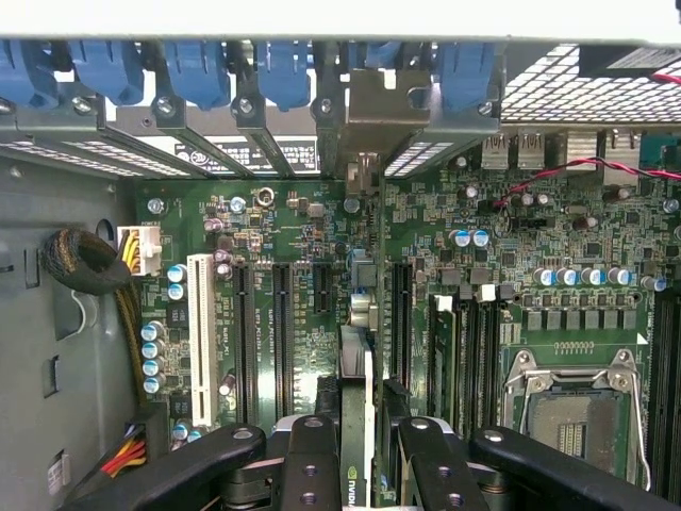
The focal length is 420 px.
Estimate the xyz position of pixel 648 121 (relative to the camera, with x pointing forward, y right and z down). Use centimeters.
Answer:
(18.0, 13.4, -6.0)

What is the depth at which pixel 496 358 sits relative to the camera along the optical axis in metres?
0.223

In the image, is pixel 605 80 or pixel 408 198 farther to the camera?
pixel 408 198

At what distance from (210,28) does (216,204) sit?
0.156 m

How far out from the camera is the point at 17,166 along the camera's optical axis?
0.462 ft

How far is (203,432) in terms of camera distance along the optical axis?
0.217 m

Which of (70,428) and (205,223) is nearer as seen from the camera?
(70,428)

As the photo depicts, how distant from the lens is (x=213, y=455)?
0.291ft

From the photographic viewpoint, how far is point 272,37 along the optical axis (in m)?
0.066

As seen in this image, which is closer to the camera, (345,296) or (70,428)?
(70,428)

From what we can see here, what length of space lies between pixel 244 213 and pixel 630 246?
206 millimetres

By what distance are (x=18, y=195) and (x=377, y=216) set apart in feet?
0.489

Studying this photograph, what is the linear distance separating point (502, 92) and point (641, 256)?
171 millimetres

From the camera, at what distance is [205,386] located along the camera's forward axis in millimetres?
210

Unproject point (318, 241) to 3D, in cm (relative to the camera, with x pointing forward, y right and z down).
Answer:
(21.7, -1.1, -1.0)

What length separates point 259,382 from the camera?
0.721 feet

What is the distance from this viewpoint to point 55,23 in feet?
0.209

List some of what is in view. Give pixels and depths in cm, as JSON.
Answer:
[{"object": "metal bracket", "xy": [375, 106], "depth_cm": 10.3}, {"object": "processor socket", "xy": [575, 409], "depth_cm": 22.7}, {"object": "gpu", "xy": [356, 373], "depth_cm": 13.7}]
